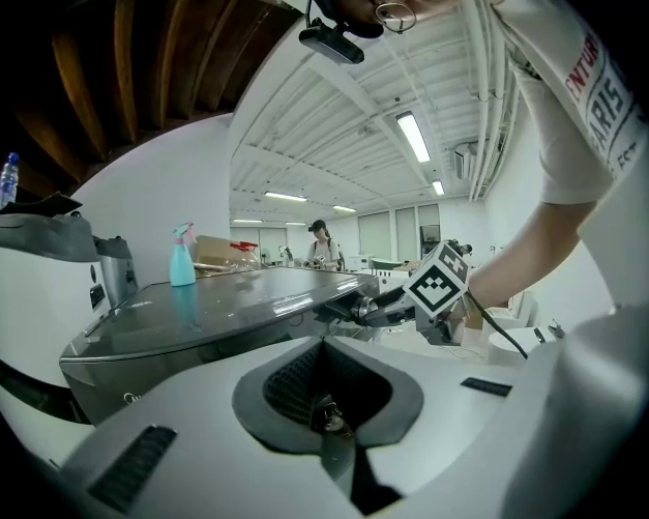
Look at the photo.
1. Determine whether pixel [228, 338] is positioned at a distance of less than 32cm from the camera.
Yes.
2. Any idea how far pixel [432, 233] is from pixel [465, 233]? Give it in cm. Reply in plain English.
The actual distance between pixel [432, 233] and pixel [465, 233] is close to 120.9cm.
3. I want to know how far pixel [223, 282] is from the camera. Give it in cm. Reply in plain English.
Relative to the camera, pixel [223, 282] sits at a depth of 43.6cm.
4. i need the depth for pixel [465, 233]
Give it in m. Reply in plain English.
The depth of pixel [465, 233] is 3.955m.
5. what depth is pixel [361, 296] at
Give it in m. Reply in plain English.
The range from the camera to pixel [361, 296] is 0.330m.
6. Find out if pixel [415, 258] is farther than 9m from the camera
No.
